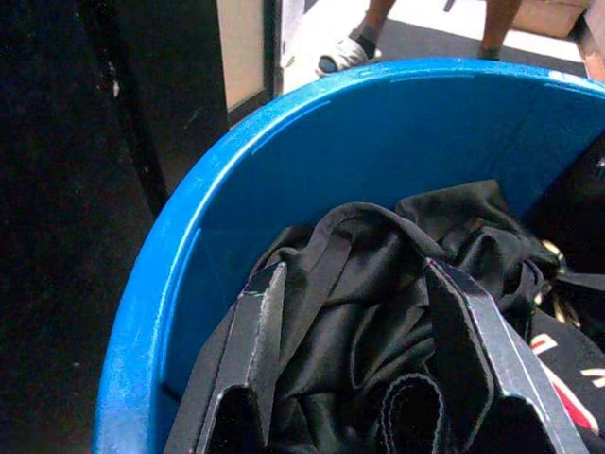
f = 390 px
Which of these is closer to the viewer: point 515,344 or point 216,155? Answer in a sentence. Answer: I'd say point 515,344.
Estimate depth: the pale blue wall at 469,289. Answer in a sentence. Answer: No pale blue wall in view, so I can't say.
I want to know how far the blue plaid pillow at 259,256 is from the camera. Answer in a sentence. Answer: I can't answer that: there isn't a blue plaid pillow in the photo.
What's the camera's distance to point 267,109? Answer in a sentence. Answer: It's 16.3 centimetres away.
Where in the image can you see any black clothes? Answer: 379,283
